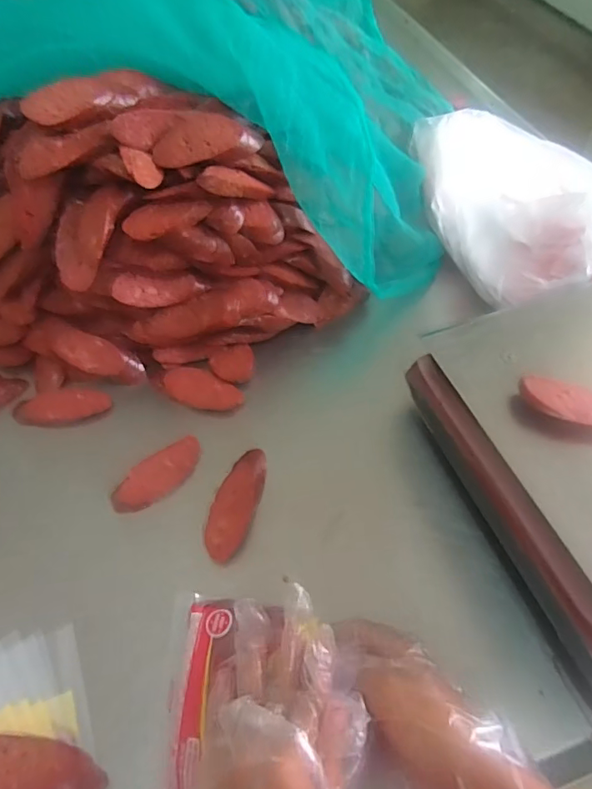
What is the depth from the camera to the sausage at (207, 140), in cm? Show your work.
Edge pixels: (152, 154), (260, 136)
Real span across the line of sight ≈ 9.8 cm
Span in the image = √((260 − 152)² + (154 − 136)²) = 109 px
Focal length ≈ 500 px
Distance from the camera = focal length × real span ÷ span in the image = 500 × 9.8 ÷ 109 = 45.0 cm
